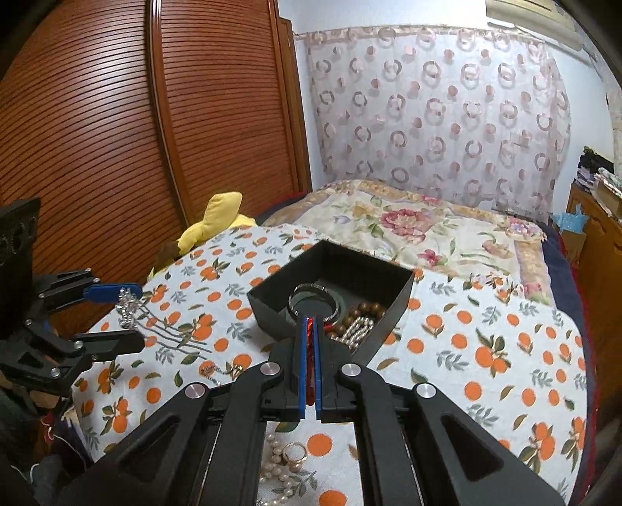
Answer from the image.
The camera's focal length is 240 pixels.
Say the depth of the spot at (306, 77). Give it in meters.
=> 1.769 meters
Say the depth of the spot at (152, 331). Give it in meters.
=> 0.277 meters
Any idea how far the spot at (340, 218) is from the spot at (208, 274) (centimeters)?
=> 81.1 centimeters
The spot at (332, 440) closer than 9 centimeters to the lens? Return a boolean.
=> False
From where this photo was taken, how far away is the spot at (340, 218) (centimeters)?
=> 109.1 centimeters
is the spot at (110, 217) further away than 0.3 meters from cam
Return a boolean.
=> True
